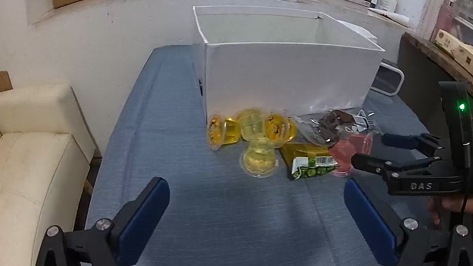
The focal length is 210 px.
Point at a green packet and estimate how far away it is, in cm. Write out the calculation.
Position in the image: (305, 159)
Edges: (285, 161), (330, 155)
Size in the image = √((330 − 285)² + (161 − 155)²) = 45 px
True size ≈ 5.3 cm
Distance from the camera = focal length × true size ÷ size in the image = 210 × 5.3 ÷ 45 = 24.7 cm
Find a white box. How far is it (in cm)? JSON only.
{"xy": [299, 62], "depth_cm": 25.5}
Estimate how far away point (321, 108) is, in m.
0.332
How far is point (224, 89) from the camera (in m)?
0.247
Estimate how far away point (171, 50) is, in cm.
46.2
